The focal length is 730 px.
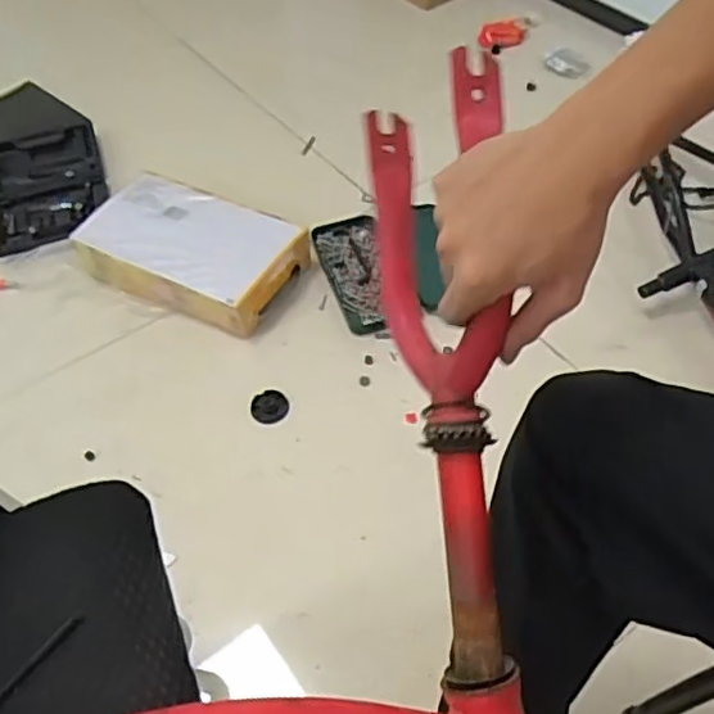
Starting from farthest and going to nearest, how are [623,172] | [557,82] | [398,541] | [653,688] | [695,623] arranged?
[557,82] > [398,541] > [653,688] > [695,623] > [623,172]

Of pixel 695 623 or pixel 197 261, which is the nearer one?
pixel 695 623

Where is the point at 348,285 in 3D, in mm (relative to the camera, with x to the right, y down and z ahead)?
(-14, -119, 1222)

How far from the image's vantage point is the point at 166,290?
46.15 inches

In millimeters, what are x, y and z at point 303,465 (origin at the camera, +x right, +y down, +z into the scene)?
(-74, 151, 1021)

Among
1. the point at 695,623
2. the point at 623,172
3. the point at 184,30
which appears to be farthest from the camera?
the point at 184,30

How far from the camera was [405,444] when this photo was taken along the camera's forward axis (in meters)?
1.016

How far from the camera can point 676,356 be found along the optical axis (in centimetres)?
111.1

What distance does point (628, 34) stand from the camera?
161.8 cm

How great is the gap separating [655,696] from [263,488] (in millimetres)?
532

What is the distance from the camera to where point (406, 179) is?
1.685 feet

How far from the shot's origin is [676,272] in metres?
1.130

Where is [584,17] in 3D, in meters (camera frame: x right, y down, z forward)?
(0.516, -0.768, 1.660)

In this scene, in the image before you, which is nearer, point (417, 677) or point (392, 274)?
point (392, 274)

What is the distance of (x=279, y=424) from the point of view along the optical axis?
3.481ft

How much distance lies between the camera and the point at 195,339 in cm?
116.0

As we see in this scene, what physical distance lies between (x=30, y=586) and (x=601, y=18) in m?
1.681

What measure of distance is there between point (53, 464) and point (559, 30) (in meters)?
1.395

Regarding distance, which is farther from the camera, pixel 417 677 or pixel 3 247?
pixel 3 247

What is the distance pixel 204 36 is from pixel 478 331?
1.587 meters

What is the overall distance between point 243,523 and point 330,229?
0.547m

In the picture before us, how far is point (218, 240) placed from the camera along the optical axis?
1.190 m

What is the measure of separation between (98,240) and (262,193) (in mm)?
369
